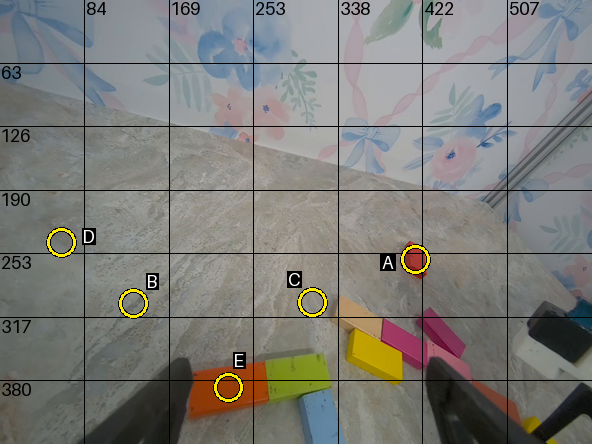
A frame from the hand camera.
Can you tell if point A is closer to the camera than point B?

nope

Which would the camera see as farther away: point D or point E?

point D

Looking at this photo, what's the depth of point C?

0.291 m

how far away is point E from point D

0.207 m

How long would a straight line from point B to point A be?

0.373 m

